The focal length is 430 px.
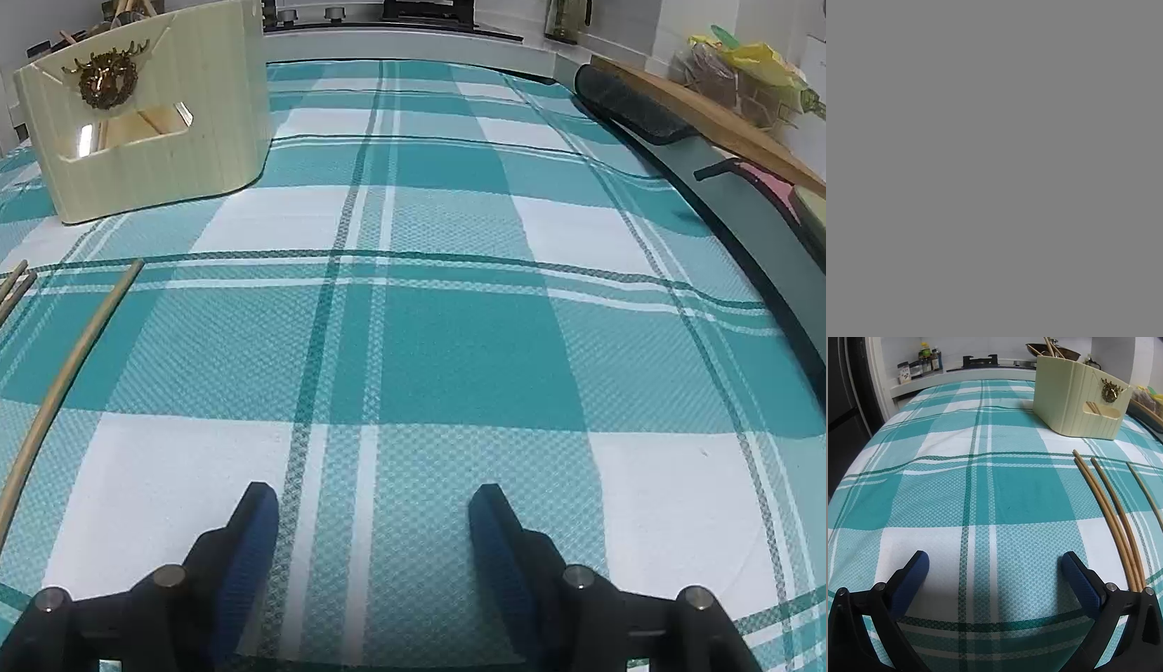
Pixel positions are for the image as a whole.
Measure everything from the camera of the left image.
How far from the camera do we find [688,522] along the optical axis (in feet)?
0.385

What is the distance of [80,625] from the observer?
0.049m

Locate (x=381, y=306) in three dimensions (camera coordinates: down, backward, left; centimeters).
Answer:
(-1.2, -17.9, 1.3)

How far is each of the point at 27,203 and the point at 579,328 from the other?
1.452 feet

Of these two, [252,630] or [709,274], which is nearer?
[252,630]

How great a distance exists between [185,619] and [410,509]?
73mm

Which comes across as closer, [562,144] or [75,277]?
[75,277]

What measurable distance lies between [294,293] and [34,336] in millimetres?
138

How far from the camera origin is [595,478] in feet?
0.422

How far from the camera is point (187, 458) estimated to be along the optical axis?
12.3 centimetres

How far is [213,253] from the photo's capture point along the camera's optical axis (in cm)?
20.2

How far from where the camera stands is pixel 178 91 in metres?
0.191

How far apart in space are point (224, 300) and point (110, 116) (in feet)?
0.490

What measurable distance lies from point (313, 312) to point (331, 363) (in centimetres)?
2.9

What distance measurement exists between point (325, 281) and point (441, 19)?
82.0 centimetres

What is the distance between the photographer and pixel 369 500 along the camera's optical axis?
0.120 m

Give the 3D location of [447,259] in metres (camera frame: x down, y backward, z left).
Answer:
(-0.037, -0.206, -0.017)

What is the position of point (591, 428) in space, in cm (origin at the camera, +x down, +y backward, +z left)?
(3.1, -14.3, -6.5)

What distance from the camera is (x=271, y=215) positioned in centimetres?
22.9

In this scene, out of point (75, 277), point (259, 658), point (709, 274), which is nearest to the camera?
point (259, 658)

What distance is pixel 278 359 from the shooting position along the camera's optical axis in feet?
0.512

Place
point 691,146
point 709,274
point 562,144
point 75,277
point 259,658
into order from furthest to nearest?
point 562,144
point 691,146
point 709,274
point 75,277
point 259,658

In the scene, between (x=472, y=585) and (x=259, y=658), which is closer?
(x=259, y=658)
